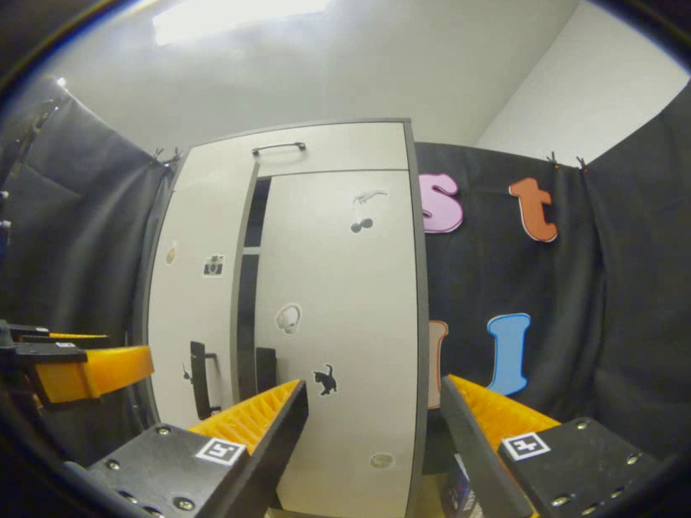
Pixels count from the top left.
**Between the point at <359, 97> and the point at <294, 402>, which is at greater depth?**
The point at <359, 97>

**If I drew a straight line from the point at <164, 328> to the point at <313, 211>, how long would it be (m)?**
0.358 m

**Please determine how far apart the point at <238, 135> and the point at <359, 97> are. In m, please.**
1.259 m

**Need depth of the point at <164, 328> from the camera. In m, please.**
0.383 m

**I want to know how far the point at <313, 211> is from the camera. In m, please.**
0.444 m

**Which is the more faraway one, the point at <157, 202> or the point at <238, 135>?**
The point at <157, 202>

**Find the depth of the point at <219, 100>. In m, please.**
1.319 m

